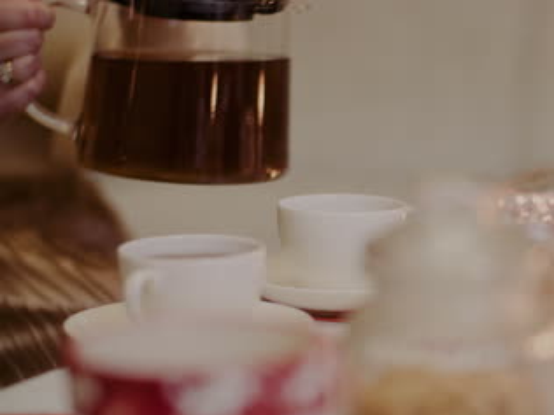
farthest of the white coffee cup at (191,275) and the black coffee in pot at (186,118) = The black coffee in pot
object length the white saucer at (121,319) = 0.147 m
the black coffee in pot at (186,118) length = 0.145 m
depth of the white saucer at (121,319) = 1.090 m
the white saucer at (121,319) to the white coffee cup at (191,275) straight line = 0.103 m
